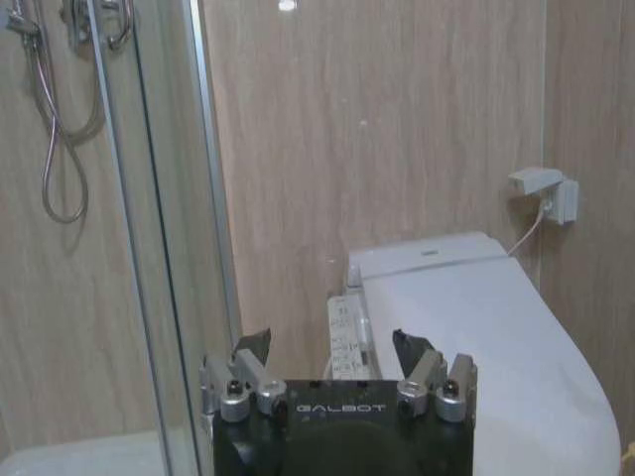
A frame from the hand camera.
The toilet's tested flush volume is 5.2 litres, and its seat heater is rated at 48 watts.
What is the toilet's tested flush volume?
The toilet's tested flush volume is 5.2 litres.
Does the lid near (496, 357) fall at a range of less than 42 centimetres from the camera? Yes or no?
no
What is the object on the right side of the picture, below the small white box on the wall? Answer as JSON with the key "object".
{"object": "toilet"}
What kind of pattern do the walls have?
The walls have a beige, wood-grain-like pattern of fine vertical streaks.
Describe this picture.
A robot gripper points into a bathroom with a white toilet on the right, beige walls, and a glass-screened shower on the left.
What distance is point (295, 372) from the camera at (centimetres)? Round it.
About 118 centimetres.
